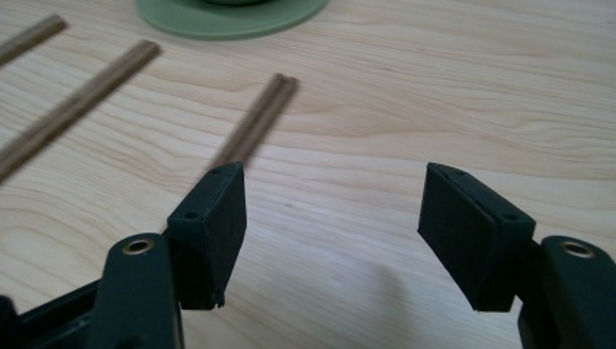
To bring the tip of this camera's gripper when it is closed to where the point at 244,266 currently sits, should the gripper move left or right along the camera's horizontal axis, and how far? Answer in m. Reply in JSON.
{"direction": "left", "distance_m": 0.033}

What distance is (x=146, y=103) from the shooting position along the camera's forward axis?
0.591 feet

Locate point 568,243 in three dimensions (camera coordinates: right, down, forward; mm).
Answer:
(53, 14, 63)

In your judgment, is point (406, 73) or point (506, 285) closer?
point (506, 285)

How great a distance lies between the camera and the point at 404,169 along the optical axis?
0.151 metres

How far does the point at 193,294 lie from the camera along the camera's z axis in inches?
2.79

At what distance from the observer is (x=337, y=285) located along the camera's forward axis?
118 millimetres

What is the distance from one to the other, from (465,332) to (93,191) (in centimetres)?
16.4

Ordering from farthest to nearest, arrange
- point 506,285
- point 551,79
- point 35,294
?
point 551,79 → point 35,294 → point 506,285

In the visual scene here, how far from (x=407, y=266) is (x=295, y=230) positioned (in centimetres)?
4.7

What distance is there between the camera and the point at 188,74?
196 mm

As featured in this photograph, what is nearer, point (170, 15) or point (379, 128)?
point (379, 128)

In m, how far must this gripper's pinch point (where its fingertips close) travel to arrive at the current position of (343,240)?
0.027

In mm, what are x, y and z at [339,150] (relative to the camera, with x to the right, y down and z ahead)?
(16, -12, 158)

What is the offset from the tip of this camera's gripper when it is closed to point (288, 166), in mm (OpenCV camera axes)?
(-18, -10, 40)

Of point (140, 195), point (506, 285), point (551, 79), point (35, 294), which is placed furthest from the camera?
point (551, 79)

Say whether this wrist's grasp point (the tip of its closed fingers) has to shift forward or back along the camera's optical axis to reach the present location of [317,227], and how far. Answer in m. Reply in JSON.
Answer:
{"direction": "forward", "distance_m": 0.020}

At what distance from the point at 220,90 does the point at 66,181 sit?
0.090 meters

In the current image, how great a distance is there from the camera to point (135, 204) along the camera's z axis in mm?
140

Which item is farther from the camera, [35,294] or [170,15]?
[170,15]

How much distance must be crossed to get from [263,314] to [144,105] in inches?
5.35

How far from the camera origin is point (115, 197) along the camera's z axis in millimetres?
143

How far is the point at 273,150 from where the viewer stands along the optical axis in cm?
15.8

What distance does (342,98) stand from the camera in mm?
182

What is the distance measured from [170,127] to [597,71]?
25.8 cm

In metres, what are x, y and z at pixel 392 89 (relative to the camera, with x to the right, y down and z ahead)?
(0.050, -0.050, 0.186)

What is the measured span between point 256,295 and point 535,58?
0.224 metres
